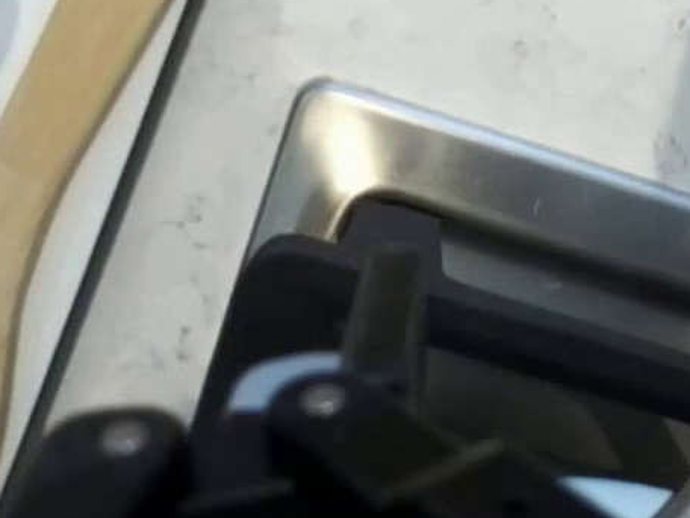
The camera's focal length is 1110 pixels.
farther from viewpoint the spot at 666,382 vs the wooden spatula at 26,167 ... The wooden spatula at 26,167
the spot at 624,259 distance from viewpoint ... 29.7 centimetres
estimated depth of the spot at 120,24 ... 28.8 centimetres
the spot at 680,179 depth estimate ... 29.6 centimetres
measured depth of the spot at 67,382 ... 33.0 centimetres
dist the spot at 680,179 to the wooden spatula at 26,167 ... 17.3 centimetres
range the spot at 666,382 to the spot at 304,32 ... 13.2 centimetres
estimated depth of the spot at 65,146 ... 29.7 centimetres
